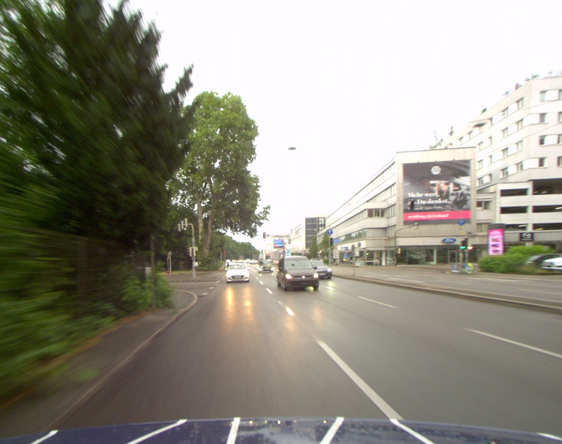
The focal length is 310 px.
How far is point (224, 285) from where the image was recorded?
67.4 ft

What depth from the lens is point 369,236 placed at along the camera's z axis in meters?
58.9

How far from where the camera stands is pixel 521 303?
32.9ft

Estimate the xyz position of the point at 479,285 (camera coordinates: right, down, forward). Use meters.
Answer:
(10.52, 3.57, 18.02)

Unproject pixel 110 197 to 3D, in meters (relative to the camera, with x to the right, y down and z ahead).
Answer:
(-3.61, -0.54, 6.08)

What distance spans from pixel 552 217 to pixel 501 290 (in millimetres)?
49019

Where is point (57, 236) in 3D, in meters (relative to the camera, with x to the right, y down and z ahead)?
(-4.26, 0.24, 5.25)

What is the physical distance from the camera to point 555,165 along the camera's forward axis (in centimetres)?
5421

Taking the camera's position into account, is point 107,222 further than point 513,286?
No

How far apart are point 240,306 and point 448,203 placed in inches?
2018

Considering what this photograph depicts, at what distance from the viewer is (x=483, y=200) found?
54522mm

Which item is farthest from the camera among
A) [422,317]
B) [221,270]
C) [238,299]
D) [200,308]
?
[221,270]

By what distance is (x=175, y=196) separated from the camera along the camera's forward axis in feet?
170

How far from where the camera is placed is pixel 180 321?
8.30 metres

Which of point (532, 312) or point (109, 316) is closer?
point (109, 316)

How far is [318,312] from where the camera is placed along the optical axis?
31.5 ft

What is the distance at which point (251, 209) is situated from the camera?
46.3 meters

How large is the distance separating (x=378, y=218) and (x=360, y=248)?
663cm

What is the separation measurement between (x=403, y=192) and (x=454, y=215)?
8.44m

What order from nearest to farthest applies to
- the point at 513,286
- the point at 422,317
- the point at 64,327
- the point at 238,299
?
1. the point at 64,327
2. the point at 422,317
3. the point at 238,299
4. the point at 513,286

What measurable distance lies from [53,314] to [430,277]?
965 inches

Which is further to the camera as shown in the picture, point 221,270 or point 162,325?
point 221,270

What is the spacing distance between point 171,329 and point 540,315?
9488mm
